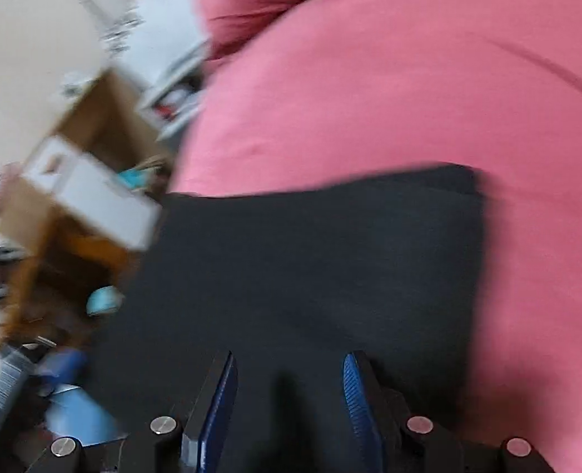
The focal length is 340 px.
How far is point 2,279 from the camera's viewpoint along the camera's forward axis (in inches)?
39.49

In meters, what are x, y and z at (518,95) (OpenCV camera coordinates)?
(0.183, -0.121, 0.218)

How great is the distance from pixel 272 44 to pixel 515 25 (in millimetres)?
487

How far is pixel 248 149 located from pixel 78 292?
1.385m

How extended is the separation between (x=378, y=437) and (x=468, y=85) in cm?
29.5

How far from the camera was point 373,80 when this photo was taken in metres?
0.339

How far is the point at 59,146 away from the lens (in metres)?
1.206

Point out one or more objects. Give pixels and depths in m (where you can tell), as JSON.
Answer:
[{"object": "broad flat panel", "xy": [312, 280]}, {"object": "bedspread", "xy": [545, 157], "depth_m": 0.185}]

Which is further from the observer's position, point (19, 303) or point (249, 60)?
point (19, 303)

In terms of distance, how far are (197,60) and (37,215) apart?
936 millimetres

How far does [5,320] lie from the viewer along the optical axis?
83.9cm

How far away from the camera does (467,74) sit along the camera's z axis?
0.863 feet

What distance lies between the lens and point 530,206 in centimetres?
18.0

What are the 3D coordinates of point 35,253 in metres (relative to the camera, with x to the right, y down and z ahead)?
(-0.937, 0.036, 1.011)

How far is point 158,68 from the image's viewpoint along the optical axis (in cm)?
154.5

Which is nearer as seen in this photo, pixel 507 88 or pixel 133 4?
pixel 507 88

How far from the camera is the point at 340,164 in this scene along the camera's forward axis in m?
0.296

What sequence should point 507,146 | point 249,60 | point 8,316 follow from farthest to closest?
1. point 8,316
2. point 249,60
3. point 507,146
